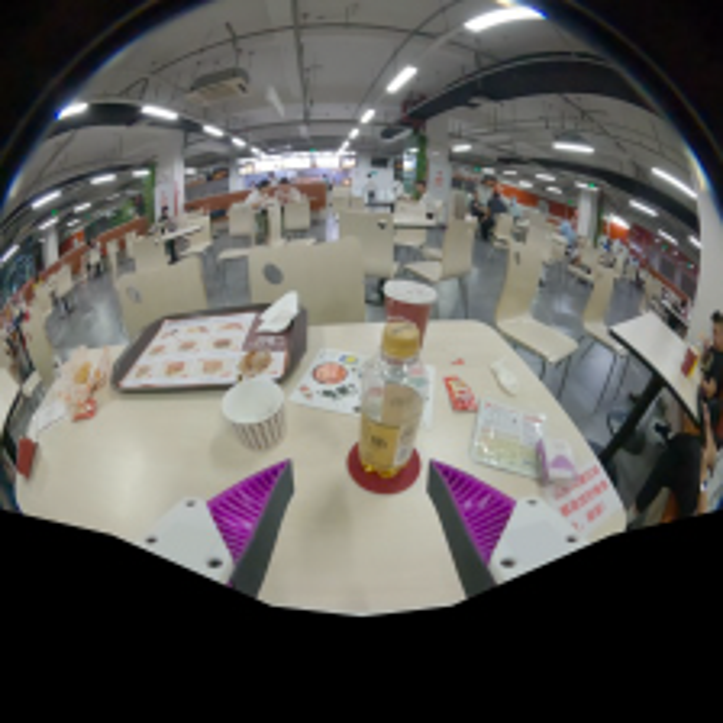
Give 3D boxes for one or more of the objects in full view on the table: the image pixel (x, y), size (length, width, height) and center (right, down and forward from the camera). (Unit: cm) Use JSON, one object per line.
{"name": "striped paper cup", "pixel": [256, 405], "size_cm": [8.2, 7.7, 5.7], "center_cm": [-13.4, 7.1, 34.3]}

